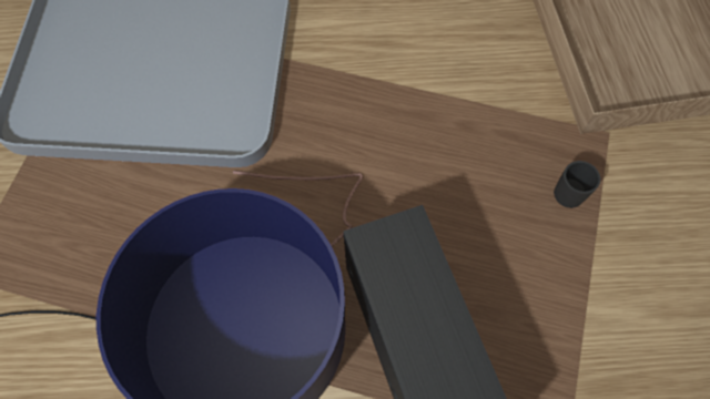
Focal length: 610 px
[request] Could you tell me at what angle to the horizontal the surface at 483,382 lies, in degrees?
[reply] 0
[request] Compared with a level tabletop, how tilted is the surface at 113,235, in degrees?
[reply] 0
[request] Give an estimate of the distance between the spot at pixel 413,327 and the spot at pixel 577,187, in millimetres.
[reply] 273
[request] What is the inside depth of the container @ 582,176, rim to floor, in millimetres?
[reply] 36
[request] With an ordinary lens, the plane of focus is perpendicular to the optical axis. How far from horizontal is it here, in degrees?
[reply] 24
